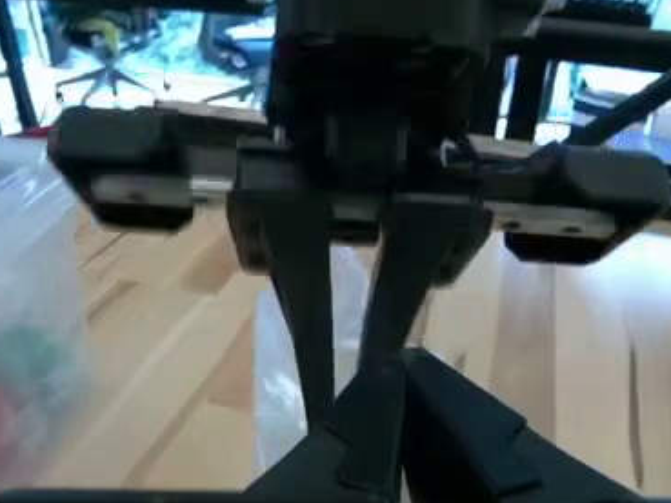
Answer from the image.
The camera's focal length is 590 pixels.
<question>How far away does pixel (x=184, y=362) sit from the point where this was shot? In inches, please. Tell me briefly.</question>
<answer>Relative to the camera, pixel (x=184, y=362) sits at a depth of 16.3 in.</answer>
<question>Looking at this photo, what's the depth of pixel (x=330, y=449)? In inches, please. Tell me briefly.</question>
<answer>Relative to the camera, pixel (x=330, y=449) sits at a depth of 2.6 in.</answer>
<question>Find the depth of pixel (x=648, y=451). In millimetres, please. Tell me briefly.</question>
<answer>Seen from the camera, pixel (x=648, y=451) lies at a depth of 356 mm.</answer>
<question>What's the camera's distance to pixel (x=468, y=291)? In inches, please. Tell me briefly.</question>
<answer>From the lens, pixel (x=468, y=291) is about 19.8 in away.</answer>
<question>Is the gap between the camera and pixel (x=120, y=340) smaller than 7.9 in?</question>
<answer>no</answer>
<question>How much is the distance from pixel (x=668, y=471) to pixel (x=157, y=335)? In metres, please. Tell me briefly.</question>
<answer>Pixel (x=668, y=471) and pixel (x=157, y=335) sit about 0.352 m from each other.</answer>
